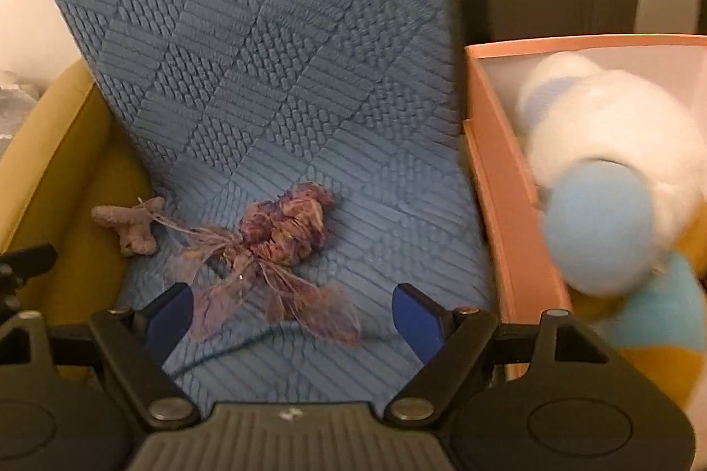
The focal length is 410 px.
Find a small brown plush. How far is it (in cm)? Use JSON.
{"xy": [130, 223], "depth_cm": 40.2}
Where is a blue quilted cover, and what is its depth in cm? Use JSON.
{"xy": [250, 5], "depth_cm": 31.7}
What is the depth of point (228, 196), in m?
0.438
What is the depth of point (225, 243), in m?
0.386
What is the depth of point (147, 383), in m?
0.066
